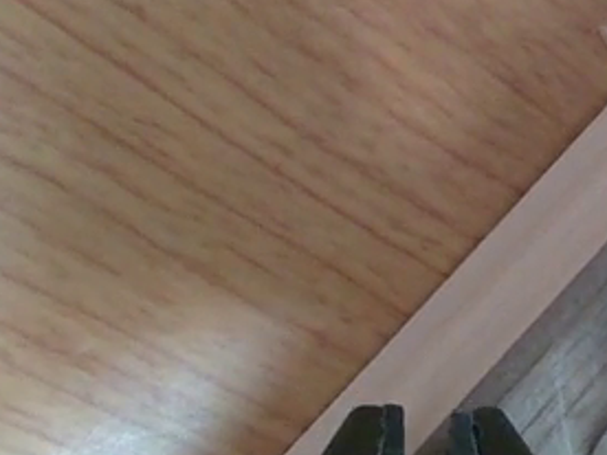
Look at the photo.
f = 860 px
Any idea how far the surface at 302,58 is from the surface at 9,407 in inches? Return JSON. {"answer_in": 2.2}
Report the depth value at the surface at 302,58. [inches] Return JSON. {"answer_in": 4.2}
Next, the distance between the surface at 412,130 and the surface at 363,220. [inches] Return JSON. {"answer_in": 0.5}
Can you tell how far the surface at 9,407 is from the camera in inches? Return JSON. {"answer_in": 4.4}
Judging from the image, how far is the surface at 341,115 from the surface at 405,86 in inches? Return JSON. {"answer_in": 0.4}
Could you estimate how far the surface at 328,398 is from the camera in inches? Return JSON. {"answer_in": 4.8}
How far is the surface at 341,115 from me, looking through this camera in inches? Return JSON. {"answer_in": 4.3}
